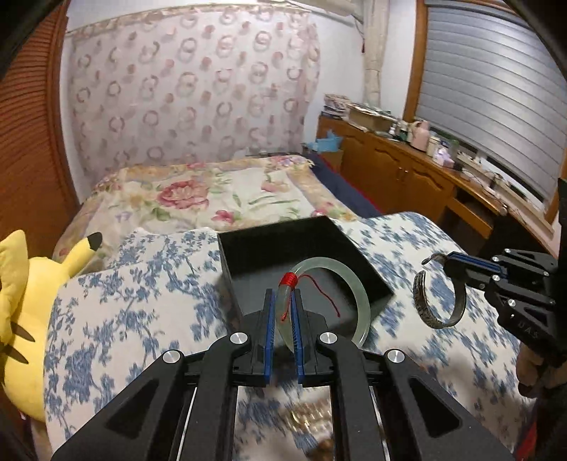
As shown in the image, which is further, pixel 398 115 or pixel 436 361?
pixel 398 115

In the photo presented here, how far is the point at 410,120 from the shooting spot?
57.77 inches

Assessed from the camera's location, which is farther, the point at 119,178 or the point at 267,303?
the point at 119,178

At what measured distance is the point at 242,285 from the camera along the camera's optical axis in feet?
0.770

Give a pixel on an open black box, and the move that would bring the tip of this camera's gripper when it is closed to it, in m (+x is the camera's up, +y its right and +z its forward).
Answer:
(276, 244), offset (0.031, -0.007, 0.115)

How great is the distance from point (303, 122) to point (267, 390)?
7.221ft

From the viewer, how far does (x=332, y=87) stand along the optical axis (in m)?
1.800

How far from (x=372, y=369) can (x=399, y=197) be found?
1565mm

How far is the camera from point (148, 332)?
173mm

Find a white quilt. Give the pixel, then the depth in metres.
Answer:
(141,301), 0.199 metres

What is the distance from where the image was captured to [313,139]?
2124 mm

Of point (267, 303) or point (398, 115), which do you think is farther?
point (398, 115)

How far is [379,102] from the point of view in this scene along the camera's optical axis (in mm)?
1641

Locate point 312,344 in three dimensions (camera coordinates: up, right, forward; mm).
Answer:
(-40, 11, 78)

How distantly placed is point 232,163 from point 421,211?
1.246 metres

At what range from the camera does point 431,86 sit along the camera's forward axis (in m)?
1.167

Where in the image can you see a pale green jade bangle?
[352, 283]

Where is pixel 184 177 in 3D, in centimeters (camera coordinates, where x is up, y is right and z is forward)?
(34.9, -53.7, 106.4)

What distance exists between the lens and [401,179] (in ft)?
4.306

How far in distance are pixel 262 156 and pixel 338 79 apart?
1168 mm

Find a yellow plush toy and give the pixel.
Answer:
(21, 318)
